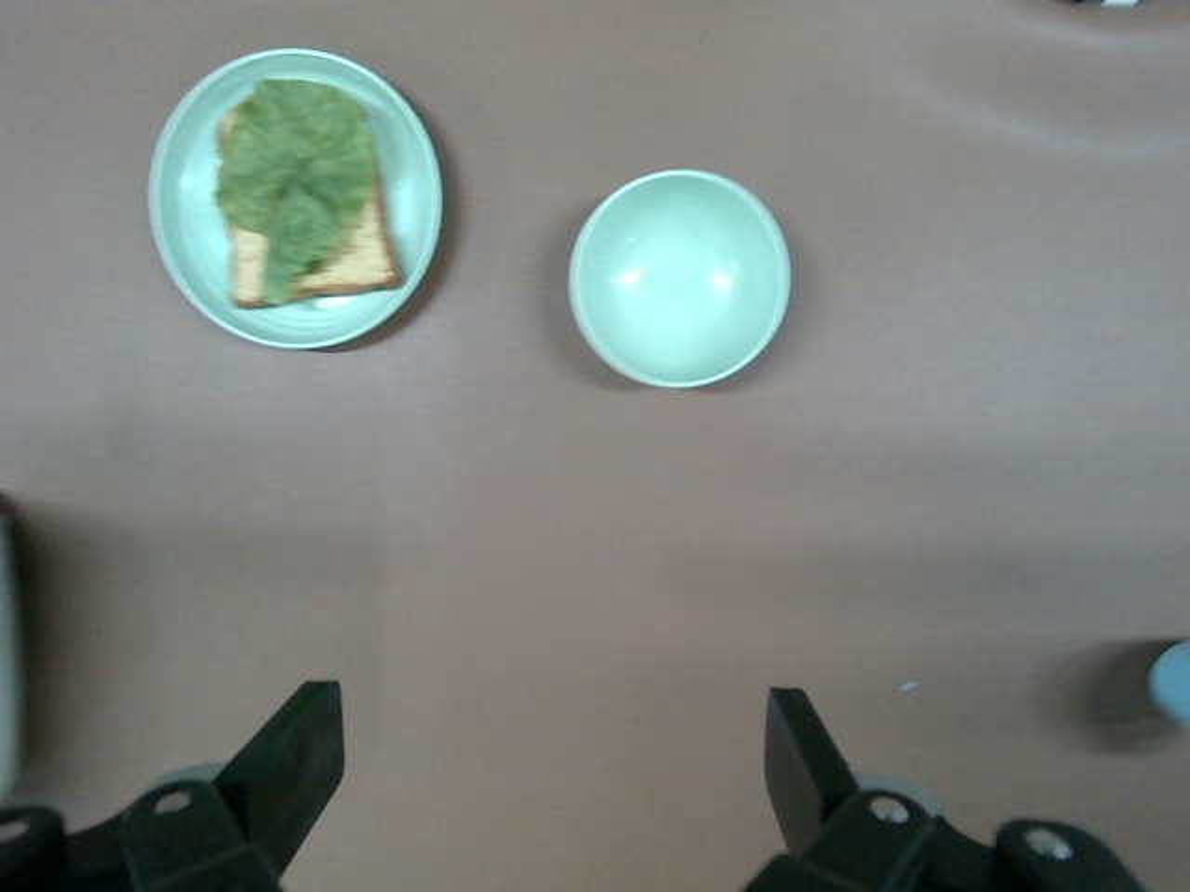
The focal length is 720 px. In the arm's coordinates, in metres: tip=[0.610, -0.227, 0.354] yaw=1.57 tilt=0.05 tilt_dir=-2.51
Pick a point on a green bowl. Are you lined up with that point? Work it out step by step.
Green bowl: pixel (679, 261)
Where the gripper would land: (601, 516)
Error right in the image ≈ 0.057 m
Error up in the image ≈ 0.177 m
Image right, in the arm's axes = (cos(yaw), sin(yaw)) = (cos(1.57), sin(1.57)) = (0.001, 1.000)
Image up, in the arm's axes = (-sin(yaw), cos(yaw)) = (-1.000, 0.001)
Move = error right × image right + error up × image up = 0.057 × (0.001, 1.000) + 0.177 × (-1.000, 0.001) = (-0.177, 0.057) m
Target = tip + move = (0.610, -0.227) + (-0.177, 0.057) = (0.433, -0.170) m
Distance to move = √((-0.177)² + 0.057²) = 0.186 m
Lined up (within 0.02 m)? 0.186 ≥ 0.02, so no
